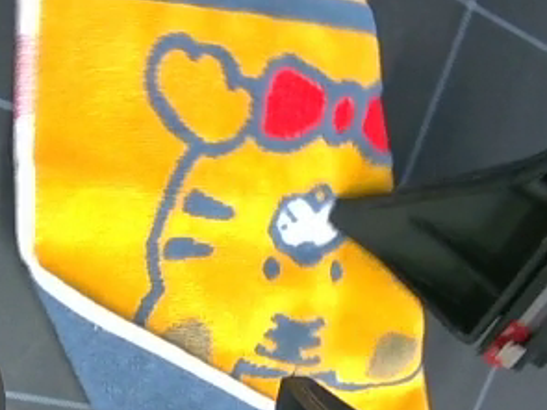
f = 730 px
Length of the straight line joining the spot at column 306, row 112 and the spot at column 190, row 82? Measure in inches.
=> 2.0
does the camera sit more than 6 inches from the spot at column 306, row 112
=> yes
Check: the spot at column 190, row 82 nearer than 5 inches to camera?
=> no
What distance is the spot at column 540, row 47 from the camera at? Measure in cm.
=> 38.1
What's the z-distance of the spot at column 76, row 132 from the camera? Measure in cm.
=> 26.5
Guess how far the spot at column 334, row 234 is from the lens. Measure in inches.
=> 12.9
